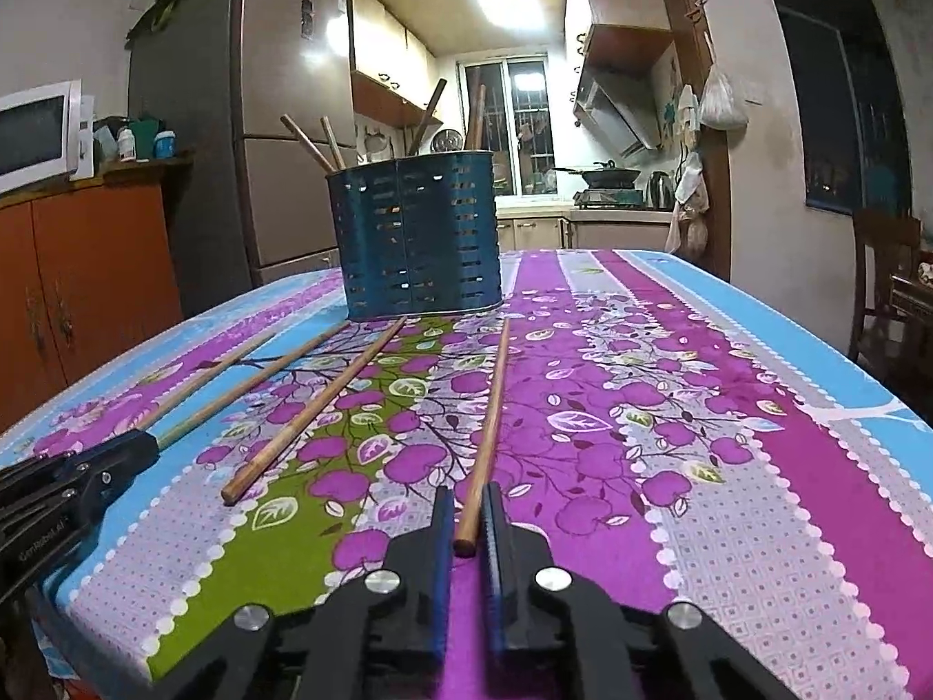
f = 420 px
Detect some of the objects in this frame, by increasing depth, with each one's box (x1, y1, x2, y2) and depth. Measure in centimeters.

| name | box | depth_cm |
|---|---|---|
| blue perforated basket | [327, 152, 501, 320] | 33.3 |
| white plastic bag | [699, 61, 748, 130] | 97.8 |
| range hood | [574, 68, 661, 159] | 178.1 |
| black wok | [556, 161, 639, 189] | 198.7 |
| gas stove | [573, 189, 646, 209] | 203.3 |

